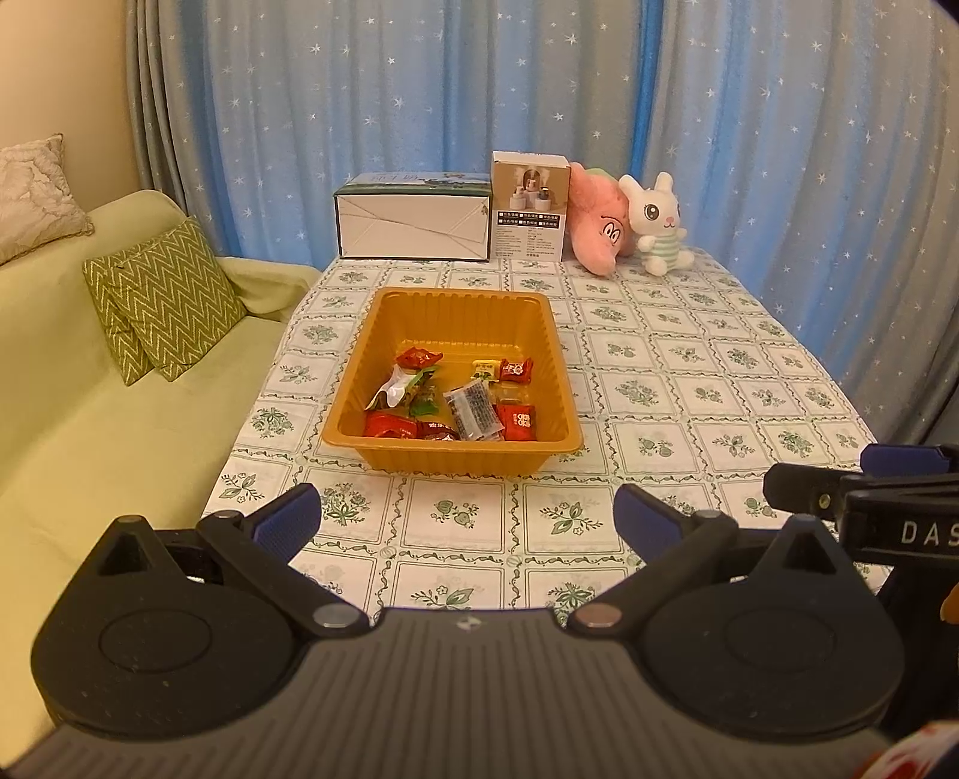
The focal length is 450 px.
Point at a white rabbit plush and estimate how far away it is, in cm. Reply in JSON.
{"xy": [654, 209], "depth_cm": 71.1}
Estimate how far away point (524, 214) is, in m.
0.75
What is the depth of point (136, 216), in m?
1.03
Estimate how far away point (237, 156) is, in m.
1.14
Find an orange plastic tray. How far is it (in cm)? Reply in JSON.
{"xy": [467, 325], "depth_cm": 56.9}
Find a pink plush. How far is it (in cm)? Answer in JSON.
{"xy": [597, 212], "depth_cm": 75.7}
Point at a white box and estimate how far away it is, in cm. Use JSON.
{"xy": [388, 214], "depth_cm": 73.6}
